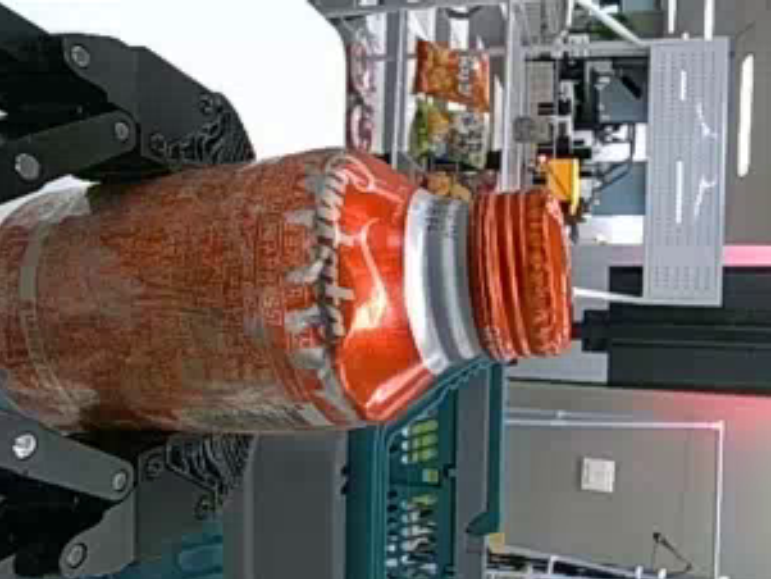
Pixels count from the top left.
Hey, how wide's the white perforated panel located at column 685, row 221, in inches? around 7.2 inches
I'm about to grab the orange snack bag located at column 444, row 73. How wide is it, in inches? around 4.9 inches
